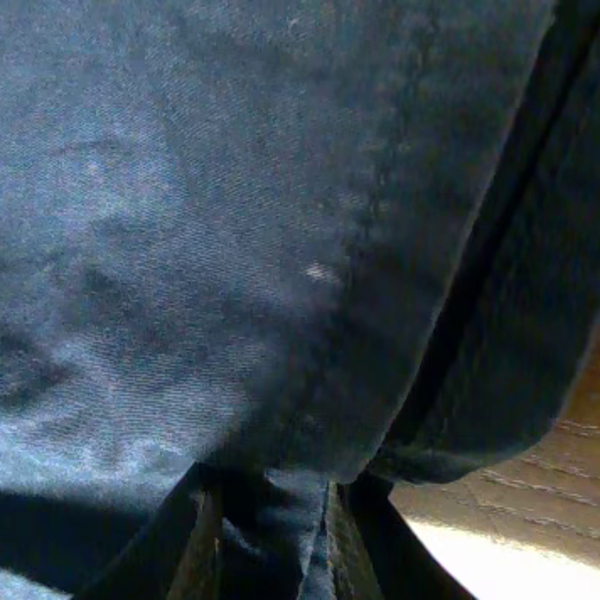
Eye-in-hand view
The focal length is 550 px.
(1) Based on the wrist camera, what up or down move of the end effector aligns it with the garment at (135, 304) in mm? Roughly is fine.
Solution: 26 millimetres up.
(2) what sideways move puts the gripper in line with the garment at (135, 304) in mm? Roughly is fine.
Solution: 27 millimetres to the left.
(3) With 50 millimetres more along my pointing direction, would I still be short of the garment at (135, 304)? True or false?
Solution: False.
